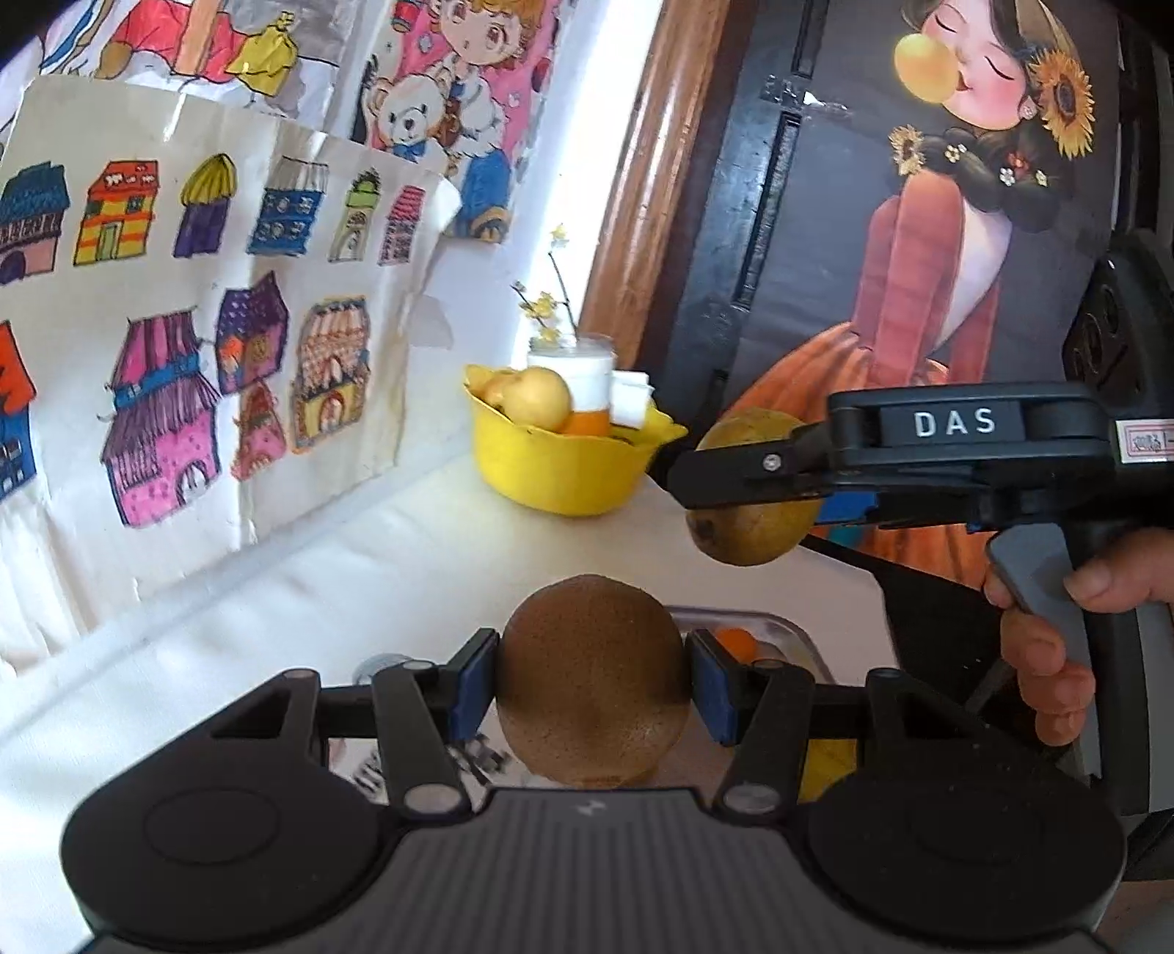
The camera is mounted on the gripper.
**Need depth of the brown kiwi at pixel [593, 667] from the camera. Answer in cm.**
12.0

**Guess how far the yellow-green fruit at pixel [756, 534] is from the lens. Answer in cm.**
17.6

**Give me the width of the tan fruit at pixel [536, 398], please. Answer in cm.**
5.7

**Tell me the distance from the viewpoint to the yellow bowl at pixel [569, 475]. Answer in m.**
0.472

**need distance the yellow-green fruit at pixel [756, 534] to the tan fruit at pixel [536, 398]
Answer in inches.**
11.2

